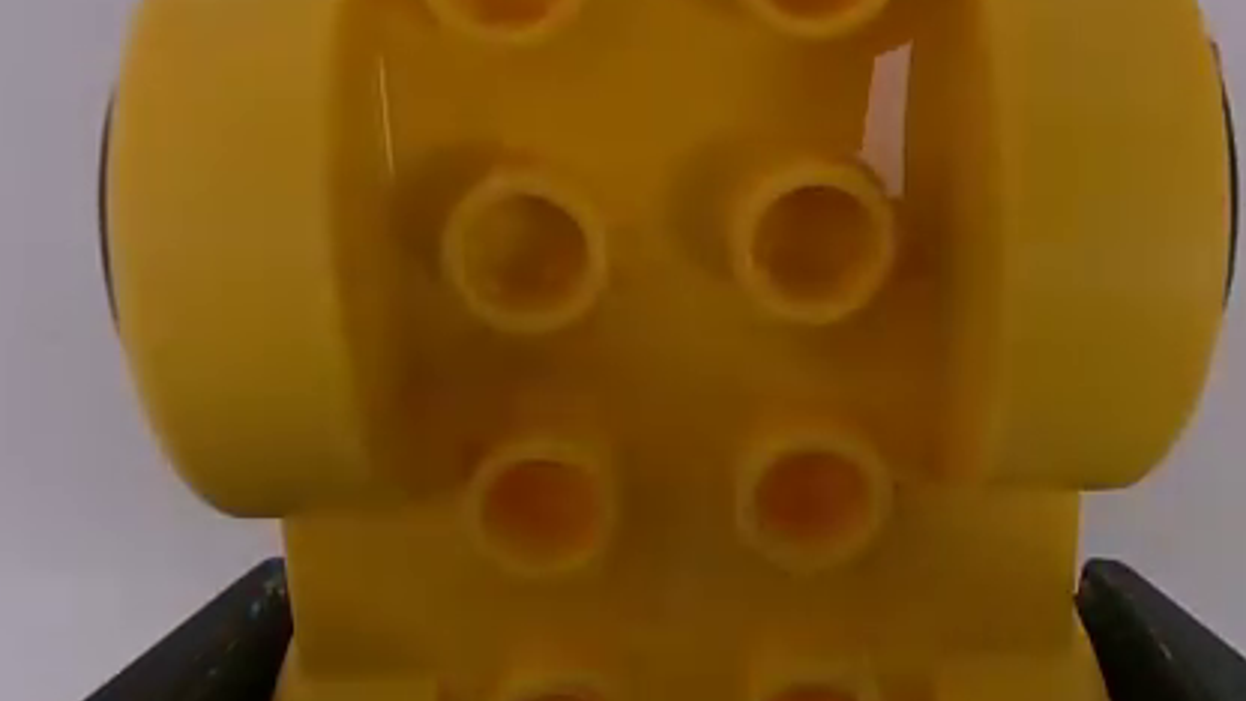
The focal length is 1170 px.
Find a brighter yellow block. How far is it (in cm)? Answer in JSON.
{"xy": [678, 441], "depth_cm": 7.3}
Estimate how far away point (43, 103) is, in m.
0.13
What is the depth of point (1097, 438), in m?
0.06
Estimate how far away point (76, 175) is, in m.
0.13
